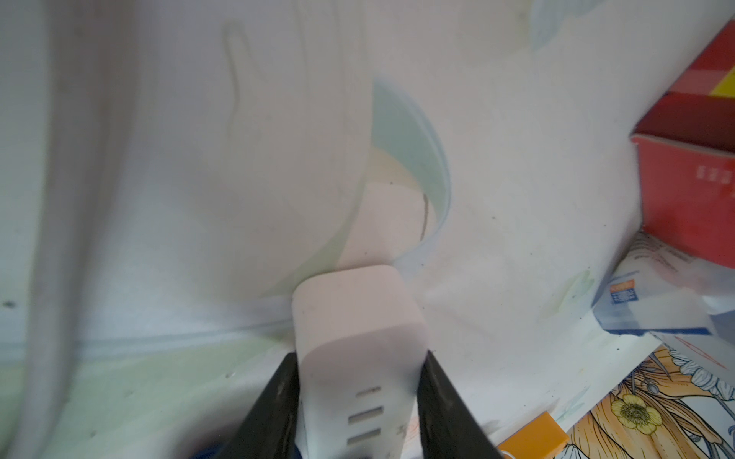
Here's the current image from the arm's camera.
The distance from the fingertips to the white power strip at <358, 321> is 34 mm.
